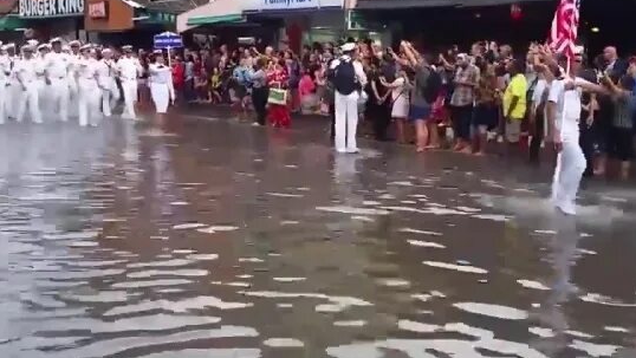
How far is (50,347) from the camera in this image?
553cm

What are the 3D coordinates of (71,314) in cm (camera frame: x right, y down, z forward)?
(-161, 89, 618)

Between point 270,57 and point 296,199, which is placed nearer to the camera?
point 296,199

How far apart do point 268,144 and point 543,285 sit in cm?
1046

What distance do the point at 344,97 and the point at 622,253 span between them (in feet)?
26.5

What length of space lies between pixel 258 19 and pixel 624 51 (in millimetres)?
12085

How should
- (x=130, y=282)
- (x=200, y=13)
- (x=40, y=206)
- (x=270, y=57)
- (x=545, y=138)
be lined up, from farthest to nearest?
(x=200, y=13), (x=270, y=57), (x=545, y=138), (x=40, y=206), (x=130, y=282)

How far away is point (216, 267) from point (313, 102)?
1583cm

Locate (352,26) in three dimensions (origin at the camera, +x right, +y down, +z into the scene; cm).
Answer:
(92, -404, 2474)

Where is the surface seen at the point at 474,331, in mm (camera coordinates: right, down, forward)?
(998, 971, 5980)

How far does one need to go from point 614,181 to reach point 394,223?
5.09 meters

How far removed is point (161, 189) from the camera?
37.3 feet

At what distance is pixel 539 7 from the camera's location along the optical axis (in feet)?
63.5

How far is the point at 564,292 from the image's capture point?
692cm

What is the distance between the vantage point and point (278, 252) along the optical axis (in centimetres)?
805

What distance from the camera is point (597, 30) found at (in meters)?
20.2

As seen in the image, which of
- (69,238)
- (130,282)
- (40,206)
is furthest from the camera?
(40,206)

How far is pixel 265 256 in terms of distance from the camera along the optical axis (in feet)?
25.8

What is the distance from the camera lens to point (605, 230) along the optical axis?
30.5 ft

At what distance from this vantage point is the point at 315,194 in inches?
442

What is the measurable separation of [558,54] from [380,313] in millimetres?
7349

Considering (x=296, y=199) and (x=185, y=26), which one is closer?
(x=296, y=199)

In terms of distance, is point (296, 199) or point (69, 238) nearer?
point (69, 238)
